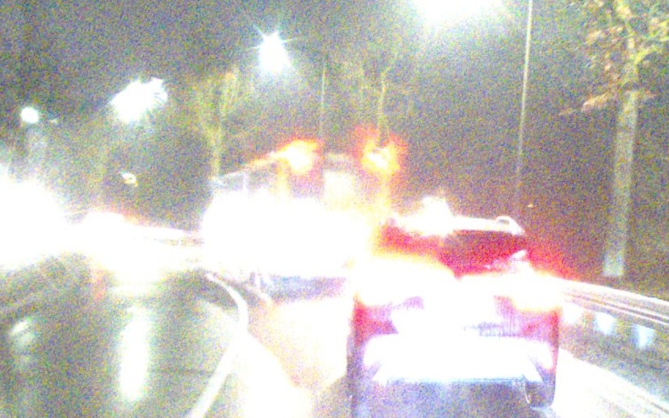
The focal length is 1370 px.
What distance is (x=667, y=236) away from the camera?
31794 millimetres

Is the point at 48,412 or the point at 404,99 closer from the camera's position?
the point at 48,412

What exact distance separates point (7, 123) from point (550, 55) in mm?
25353

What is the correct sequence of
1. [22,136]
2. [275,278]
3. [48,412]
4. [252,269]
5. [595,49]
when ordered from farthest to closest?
[22,136] → [252,269] → [275,278] → [595,49] → [48,412]

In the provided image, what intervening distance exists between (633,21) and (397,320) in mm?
10350

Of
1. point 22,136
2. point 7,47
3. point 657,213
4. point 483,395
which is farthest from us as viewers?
point 7,47

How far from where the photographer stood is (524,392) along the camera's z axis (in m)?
10.4

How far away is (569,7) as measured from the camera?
2206 cm

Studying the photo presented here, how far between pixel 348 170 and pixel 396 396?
60.8 feet

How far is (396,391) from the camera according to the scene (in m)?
10.4

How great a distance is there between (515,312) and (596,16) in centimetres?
963

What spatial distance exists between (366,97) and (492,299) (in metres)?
33.6

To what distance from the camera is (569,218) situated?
1042cm

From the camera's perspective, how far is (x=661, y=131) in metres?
33.9

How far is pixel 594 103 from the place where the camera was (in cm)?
1945

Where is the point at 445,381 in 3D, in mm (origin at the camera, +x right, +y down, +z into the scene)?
(837, 1242, 10299)

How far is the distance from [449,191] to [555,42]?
10557 millimetres

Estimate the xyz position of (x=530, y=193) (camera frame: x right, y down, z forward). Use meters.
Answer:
(1.51, -0.12, 10.47)

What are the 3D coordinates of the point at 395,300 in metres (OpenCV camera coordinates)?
(0.47, 0.66, 10.44)

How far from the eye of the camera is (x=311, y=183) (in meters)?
28.7

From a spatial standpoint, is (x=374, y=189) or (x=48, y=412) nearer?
(x=48, y=412)

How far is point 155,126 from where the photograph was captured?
77.5 metres
